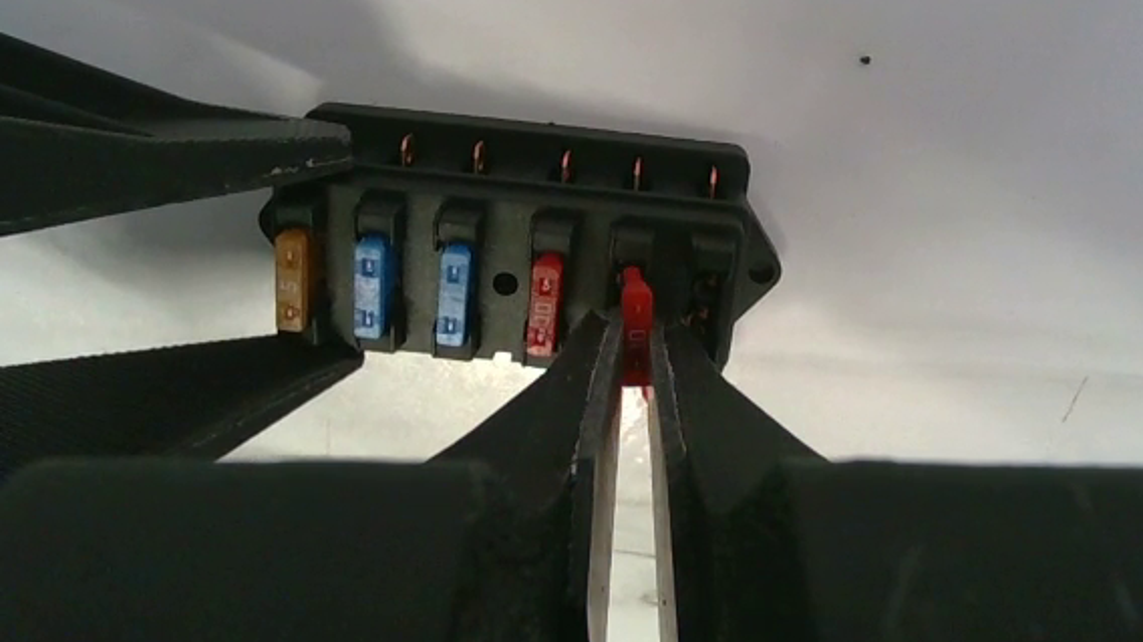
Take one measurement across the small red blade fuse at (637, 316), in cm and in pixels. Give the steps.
Real size ≈ 2.3 cm
Opposite edges: (637, 268), (637, 385)
Size in pixels = 385 - 268 = 117 px
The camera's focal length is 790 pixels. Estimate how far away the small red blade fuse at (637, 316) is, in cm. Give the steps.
Depth = focal length · real size / size in pixels = 790 · 2.3 / 117 = 15.5 cm
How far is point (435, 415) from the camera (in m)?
0.198
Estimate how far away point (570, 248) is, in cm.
15.3
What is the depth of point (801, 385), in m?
0.193
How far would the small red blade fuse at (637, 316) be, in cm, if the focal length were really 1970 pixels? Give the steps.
Depth = focal length · real size / size in pixels = 1970 · 2.3 / 117 = 38.7 cm
